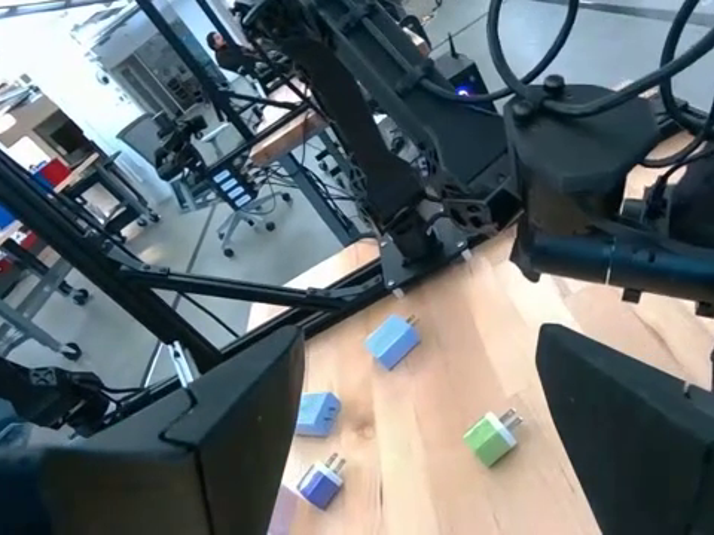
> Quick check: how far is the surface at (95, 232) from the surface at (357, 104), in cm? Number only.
38.4
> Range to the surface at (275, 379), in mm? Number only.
85
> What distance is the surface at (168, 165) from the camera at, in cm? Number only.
178.3
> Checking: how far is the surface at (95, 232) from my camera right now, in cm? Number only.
63.9
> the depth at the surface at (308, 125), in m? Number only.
1.810
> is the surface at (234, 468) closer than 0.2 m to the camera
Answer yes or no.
Yes.
